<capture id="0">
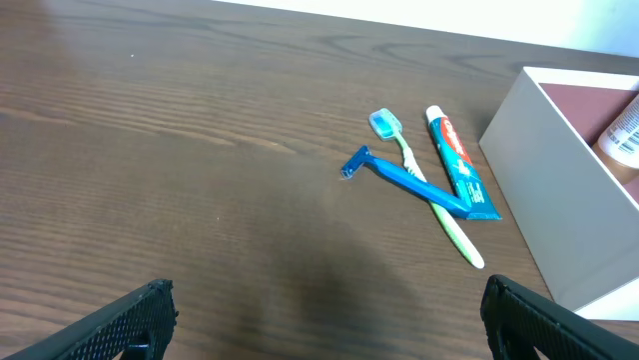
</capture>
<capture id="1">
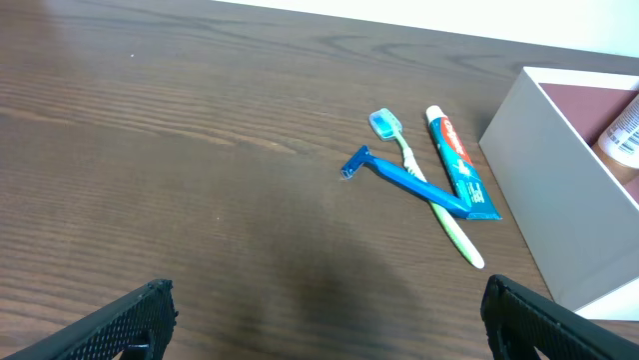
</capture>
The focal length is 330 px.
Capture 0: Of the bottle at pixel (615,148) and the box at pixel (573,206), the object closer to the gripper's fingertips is the box.
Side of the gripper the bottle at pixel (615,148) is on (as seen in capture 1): right
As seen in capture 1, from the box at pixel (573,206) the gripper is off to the left.
